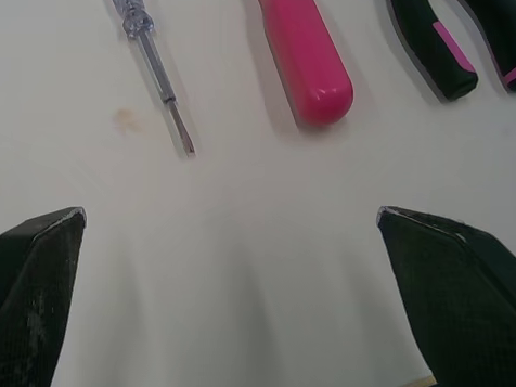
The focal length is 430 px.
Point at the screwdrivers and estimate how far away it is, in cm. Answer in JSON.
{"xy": [295, 37], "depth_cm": 17.0}
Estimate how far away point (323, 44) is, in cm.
16.5
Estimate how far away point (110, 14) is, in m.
0.194
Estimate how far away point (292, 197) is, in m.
0.163
